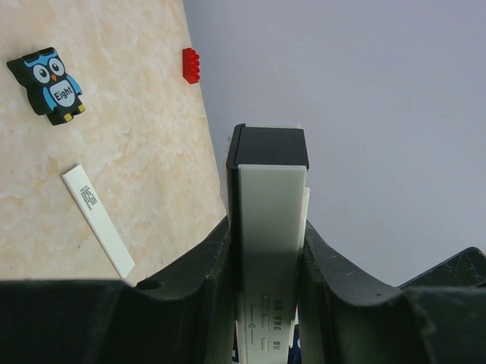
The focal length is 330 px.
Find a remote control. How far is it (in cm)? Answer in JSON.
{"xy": [272, 205], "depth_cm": 9.4}
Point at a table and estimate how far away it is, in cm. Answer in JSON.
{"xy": [15, 190], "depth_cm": 29.8}
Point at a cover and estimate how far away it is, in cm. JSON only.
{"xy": [98, 220], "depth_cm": 38.7}
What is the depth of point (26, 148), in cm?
31.5
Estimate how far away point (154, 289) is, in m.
0.069
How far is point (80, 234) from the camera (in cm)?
36.3
